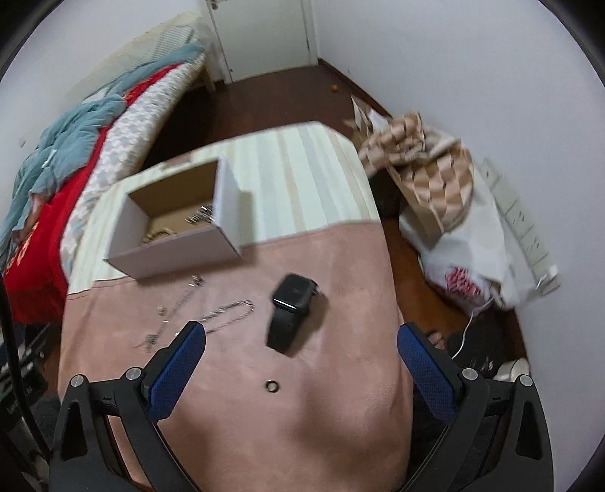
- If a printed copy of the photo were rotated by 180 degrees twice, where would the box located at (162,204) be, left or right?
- left
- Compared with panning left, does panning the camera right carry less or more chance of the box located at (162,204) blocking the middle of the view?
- less
